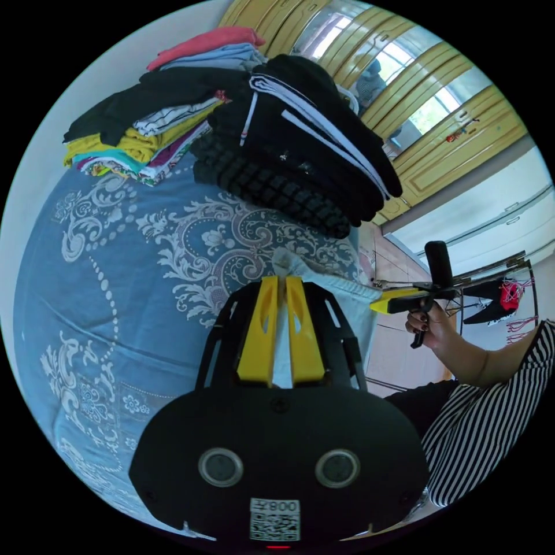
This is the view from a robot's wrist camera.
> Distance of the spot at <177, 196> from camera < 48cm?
yes
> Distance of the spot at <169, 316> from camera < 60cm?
yes
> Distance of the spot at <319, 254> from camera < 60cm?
yes
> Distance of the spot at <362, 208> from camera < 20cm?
no
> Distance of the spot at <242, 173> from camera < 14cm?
no
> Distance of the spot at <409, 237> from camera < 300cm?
yes
